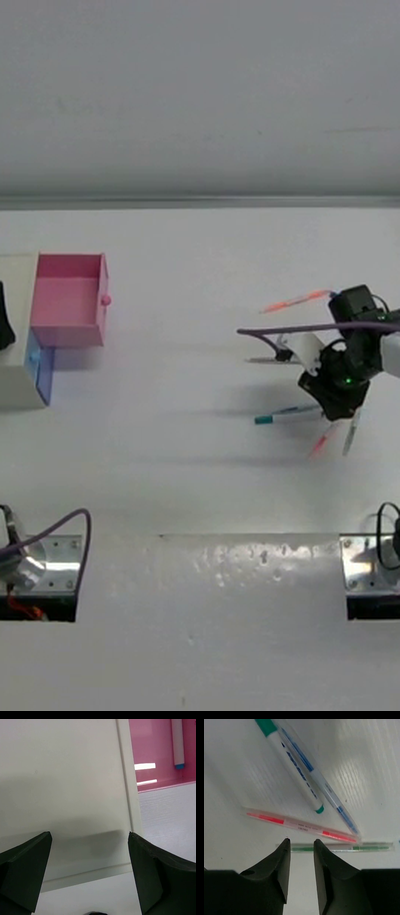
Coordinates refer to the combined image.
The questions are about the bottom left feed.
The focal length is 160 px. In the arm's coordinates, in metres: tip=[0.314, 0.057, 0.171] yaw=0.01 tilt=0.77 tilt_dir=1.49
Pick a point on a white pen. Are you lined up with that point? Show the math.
White pen: at (178, 741)
Spot straight below the gripper: (87, 834)
Gap right in the picture ≈ 0.134 m
Gap up in the picture ≈ 0.115 m
Picture right, in the arm's axes = (cos(yaw), sin(yaw)) = (cos(0.01), sin(0.01)) = (1.000, 0.010)
Picture up, in the arm's axes = (-sin(yaw), cos(yaw)) = (-0.010, 1.000)
Move = gap right · picture right + gap up · picture up = 0.134 · (1.000, 0.010) + 0.115 · (-0.010, 1.000) = (0.133, 0.116) m
New position = tip + move = (0.314, 0.057) + (0.133, 0.116) = (0.447, 0.173) m
Length of the move = √(0.133² + 0.116²) = 0.176 m
Lined up (within 0.02 m)? 0.176 ≥ 0.02, so no
